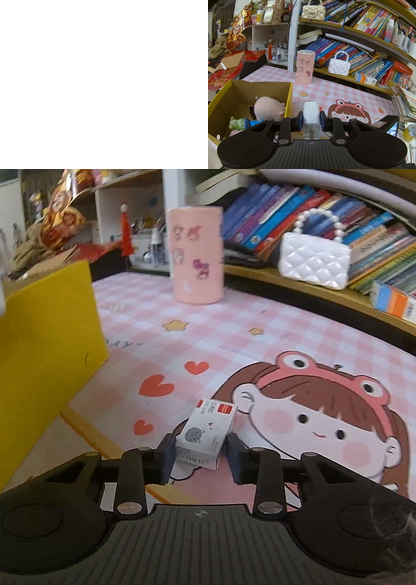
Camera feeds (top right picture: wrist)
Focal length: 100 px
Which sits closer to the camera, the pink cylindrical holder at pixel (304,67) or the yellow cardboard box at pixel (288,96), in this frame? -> It's the yellow cardboard box.
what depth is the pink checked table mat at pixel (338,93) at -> I'd estimate 47.8 cm.
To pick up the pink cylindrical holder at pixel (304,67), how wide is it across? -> Around 8.6 cm across.
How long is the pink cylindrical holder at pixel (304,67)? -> My estimate is 17.5 cm.
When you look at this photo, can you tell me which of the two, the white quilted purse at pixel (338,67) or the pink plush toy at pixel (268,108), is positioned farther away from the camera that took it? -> The white quilted purse is further.
